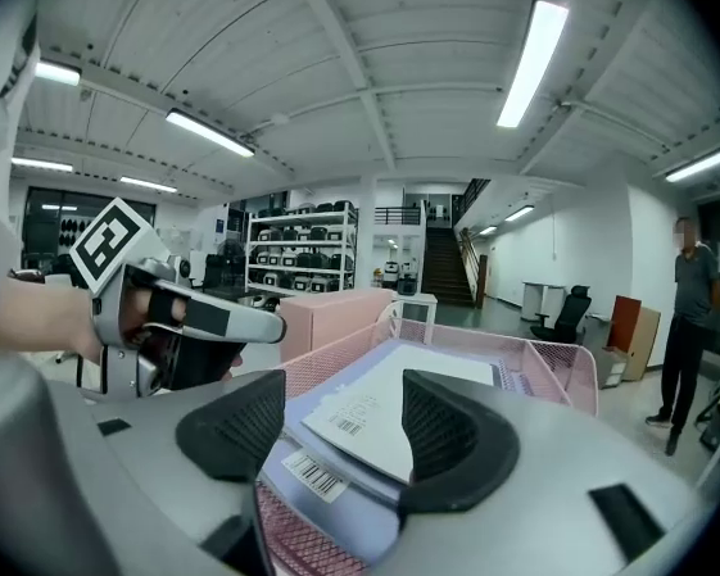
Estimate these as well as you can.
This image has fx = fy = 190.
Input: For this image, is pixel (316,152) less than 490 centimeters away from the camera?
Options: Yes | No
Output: Yes
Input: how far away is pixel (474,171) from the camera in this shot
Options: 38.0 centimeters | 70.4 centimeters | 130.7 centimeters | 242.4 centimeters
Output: 242.4 centimeters
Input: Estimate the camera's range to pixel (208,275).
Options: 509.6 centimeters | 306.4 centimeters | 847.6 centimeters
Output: 306.4 centimeters
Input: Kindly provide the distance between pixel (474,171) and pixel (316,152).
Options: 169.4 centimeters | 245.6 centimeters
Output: 245.6 centimeters
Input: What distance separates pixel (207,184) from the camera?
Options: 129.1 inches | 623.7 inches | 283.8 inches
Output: 129.1 inches
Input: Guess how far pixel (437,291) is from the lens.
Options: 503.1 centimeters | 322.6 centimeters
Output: 503.1 centimeters
